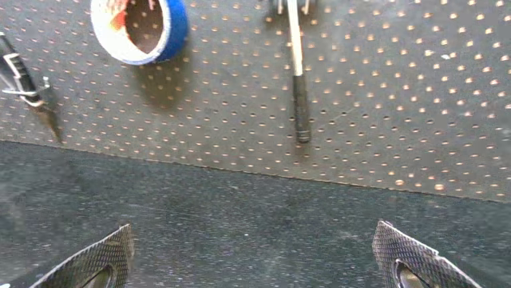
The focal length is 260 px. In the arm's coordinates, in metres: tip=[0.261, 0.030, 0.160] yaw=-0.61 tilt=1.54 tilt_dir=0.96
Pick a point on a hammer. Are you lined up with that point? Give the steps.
Hammer: pixel (304, 120)
Spot straight below the gripper: below the picture
Offset right in the picture ≈ 0.062 m
Offset up in the picture ≈ 0.243 m
Picture right, in the arm's axes = (cos(yaw), sin(yaw)) = (cos(-0.61), sin(-0.61)) = (0.820, -0.573)
Picture up, in the arm's axes = (-sin(yaw), cos(yaw)) = (0.573, 0.820)
Move = offset right × picture right + offset up × picture up = 0.062 × (0.820, -0.573) + 0.243 × (0.573, 0.820) = (0.190, 0.164) m
Target = tip + move = (0.261, 0.030) + (0.190, 0.164) = (0.451, 0.194) m
Length of the move = √(0.190² + 0.164²) = 0.251 m
Lined up (within 0.02 m)? 0.251 ≥ 0.02, so no
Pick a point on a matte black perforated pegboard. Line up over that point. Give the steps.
Matte black perforated pegboard: pixel (407, 58)
Spot straight below the gripper: below the picture
Offset right in the picture ≈ 0.168 m
Offset up in the picture ≈ 0.238 m
Picture right, in the arm's axes = (cos(yaw), sin(yaw)) = (cos(-0.61), sin(-0.61)) = (0.820, -0.573)
Picture up, in the arm's axes = (-sin(yaw), cos(yaw)) = (0.573, 0.820)
Move = offset right × picture right + offset up × picture up = 0.168 × (0.820, -0.573) + 0.238 × (0.573, 0.820) = (0.274, 0.099) m
Target = tip + move = (0.261, 0.030) + (0.274, 0.099) = (0.535, 0.129) m
Length of the move = √(0.274² + 0.099²) = 0.291 m
Lined up before moving (within 0.02 m)? 0.291 ≥ 0.02, so no
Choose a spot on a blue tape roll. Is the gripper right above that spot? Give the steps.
Blue tape roll: pixel (110, 32)
Spot straight below the gripper: below the picture
Offset right in the picture ≈ -0.177 m
Offset up in the picture ≈ 0.257 m
Picture right, in the arm's axes = (cos(yaw), sin(yaw)) = (cos(-0.61), sin(-0.61)) = (0.820, -0.573)
Picture up, in the arm's axes = (-sin(yaw), cos(yaw)) = (0.573, 0.820)
Move = offset right × picture right + offset up × picture up = -0.177 × (0.820, -0.573) + 0.257 × (0.573, 0.820) = (0.002, 0.312) m
Target = tip + move = (0.261, 0.030) + (0.002, 0.312) = (0.263, 0.342) m
Length of the move = √(0.002² + 0.312²) = 0.312 m
Lined up (within 0.02 m)? 0.312 ≥ 0.02, so no
